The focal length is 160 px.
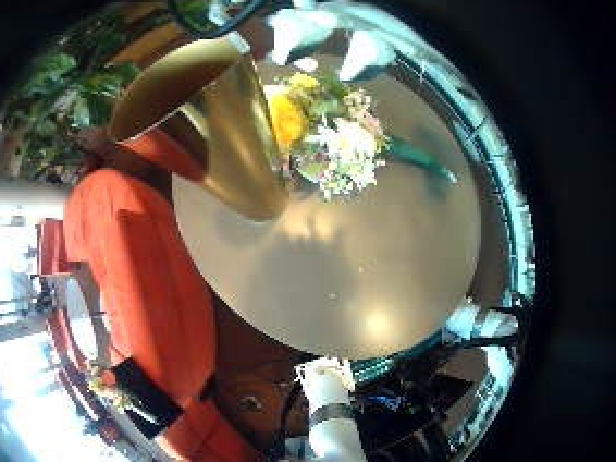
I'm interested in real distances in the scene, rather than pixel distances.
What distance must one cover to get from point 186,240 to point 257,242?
0.169 meters

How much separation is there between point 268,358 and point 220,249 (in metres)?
0.955

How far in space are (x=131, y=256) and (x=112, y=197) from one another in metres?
0.672

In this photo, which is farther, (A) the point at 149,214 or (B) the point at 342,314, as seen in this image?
(A) the point at 149,214

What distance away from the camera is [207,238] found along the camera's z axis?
29.7 cm

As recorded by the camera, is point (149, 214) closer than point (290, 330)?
No

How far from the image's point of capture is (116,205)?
0.555 m

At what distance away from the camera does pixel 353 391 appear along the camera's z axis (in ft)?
1.087

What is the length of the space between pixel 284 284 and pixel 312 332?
112 millimetres

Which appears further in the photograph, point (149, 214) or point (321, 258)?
point (149, 214)

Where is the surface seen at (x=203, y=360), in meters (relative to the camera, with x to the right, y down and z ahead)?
(-0.553, 0.757, 0.610)

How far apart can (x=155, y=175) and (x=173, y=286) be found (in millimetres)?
1130

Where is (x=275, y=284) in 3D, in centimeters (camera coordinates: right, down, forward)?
(-5.8, 10.0, 29.5)

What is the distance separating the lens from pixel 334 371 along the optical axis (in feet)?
1.071

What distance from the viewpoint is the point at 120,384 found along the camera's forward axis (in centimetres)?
14.1

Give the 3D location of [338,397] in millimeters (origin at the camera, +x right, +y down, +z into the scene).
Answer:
(102, 328, 242)

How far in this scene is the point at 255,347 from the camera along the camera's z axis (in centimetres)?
83.8

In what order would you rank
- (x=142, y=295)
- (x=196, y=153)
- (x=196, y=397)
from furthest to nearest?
(x=196, y=397) > (x=142, y=295) > (x=196, y=153)

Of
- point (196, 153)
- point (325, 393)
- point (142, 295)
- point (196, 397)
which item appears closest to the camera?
point (196, 153)

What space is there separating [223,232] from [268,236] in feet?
0.317

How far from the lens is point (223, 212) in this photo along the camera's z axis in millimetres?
309

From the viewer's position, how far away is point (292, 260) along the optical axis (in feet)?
1.004

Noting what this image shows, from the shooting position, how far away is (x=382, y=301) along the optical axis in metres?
0.311
